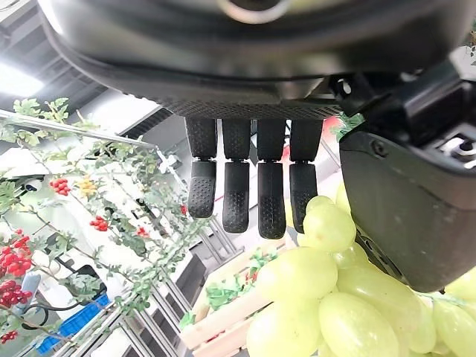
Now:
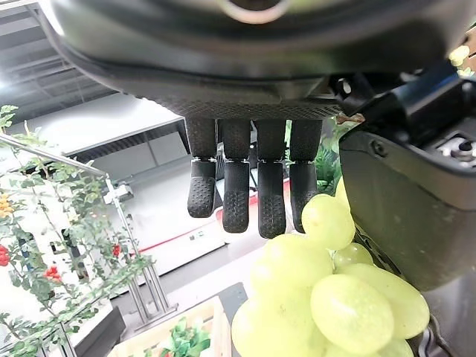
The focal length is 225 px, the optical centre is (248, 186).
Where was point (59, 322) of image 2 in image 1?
[159, 266]
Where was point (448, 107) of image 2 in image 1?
on the gripper
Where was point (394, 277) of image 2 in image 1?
moved
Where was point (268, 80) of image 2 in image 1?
on the gripper
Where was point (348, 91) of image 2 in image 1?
on the gripper
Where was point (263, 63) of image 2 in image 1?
on the gripper
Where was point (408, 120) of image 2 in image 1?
on the gripper
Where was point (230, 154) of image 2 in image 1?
on the gripper
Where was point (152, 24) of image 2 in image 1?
on the gripper
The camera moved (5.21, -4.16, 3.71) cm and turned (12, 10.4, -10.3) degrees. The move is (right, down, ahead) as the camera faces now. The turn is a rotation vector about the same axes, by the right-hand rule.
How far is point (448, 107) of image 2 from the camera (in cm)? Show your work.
In image 1: it moves with the camera, so can't triangulate
Depth: about 5.4 cm
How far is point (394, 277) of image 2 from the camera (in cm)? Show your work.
In image 1: it moved, so can't triangulate
Depth: about 8.2 cm
